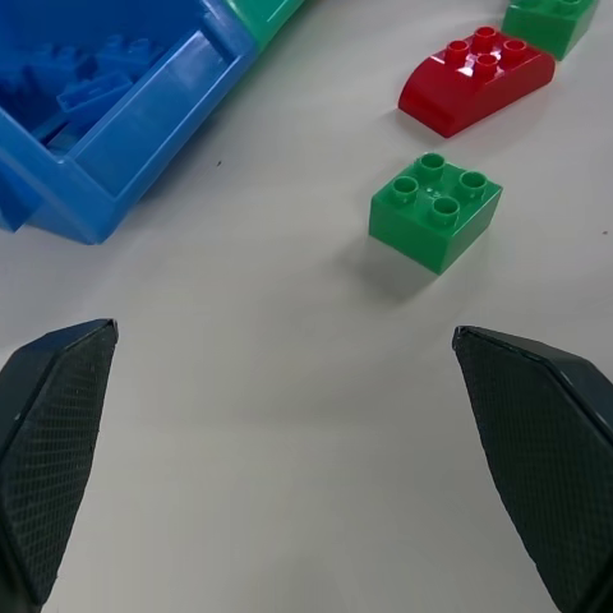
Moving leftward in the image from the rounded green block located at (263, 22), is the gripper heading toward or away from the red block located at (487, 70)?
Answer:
away from
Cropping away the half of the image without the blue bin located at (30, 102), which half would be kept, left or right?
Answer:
left
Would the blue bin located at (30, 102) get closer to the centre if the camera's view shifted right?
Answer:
no
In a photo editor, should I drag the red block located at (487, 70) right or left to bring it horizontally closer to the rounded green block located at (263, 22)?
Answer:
left
